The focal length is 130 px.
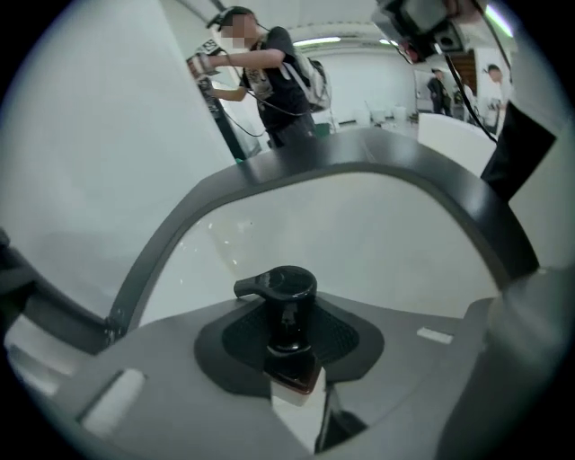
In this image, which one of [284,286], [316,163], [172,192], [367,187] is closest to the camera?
[284,286]

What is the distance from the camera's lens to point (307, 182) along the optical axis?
0.517ft

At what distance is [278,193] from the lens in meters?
0.168

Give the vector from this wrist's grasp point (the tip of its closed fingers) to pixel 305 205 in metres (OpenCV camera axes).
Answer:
(0.013, -0.082, 0.055)

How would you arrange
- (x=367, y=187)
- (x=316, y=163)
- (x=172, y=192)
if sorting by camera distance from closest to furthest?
(x=367, y=187)
(x=316, y=163)
(x=172, y=192)

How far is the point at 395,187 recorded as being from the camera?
0.115 metres

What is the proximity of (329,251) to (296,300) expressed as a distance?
0.350 feet

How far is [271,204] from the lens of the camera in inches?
6.86

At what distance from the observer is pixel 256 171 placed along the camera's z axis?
0.221 meters

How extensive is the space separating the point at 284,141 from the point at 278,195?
701mm

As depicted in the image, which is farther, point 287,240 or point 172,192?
point 172,192

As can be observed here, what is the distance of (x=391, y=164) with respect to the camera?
0.118 metres

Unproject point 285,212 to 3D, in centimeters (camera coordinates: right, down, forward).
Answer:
(-0.5, -2.1, 17.4)

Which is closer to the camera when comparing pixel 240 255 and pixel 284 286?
pixel 284 286

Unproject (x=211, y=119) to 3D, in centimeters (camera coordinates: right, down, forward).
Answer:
(-30.7, -43.4, 40.9)

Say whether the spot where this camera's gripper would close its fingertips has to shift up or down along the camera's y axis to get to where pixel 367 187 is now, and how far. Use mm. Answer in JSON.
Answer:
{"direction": "up", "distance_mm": 99}

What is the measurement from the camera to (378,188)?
0.418 feet

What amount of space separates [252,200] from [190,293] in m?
0.151

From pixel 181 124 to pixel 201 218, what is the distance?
346 mm

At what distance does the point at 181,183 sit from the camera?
27.8 centimetres

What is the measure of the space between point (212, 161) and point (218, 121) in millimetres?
898

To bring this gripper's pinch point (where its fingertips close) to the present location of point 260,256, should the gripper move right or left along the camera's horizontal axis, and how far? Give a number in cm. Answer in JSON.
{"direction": "left", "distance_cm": 5.2}

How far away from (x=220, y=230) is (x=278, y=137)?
2.388 feet

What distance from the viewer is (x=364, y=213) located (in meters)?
0.146

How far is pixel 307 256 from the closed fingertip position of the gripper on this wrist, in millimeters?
80

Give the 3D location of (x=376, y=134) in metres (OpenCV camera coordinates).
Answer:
(0.165, -0.177, 0.197)

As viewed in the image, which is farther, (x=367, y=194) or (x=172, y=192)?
(x=172, y=192)
